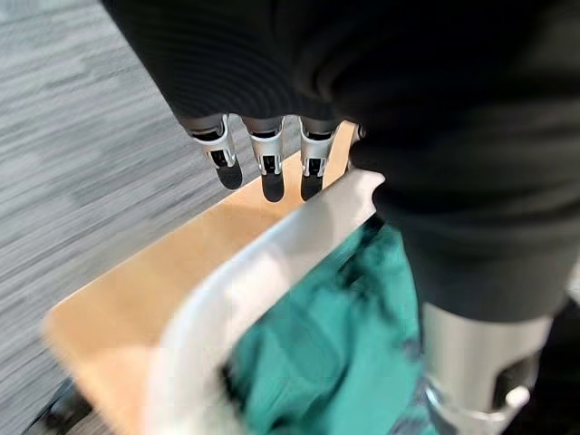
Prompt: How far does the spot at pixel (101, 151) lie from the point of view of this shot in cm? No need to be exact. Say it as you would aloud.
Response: fifty-five centimetres

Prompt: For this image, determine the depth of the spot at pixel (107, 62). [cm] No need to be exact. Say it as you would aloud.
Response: fifty-seven centimetres

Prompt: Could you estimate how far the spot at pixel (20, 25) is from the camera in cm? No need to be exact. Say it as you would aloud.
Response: fifty-two centimetres

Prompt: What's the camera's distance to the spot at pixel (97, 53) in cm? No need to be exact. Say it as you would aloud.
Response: fifty-seven centimetres

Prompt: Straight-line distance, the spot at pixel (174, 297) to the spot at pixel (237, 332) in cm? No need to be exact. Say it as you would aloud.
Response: seven centimetres

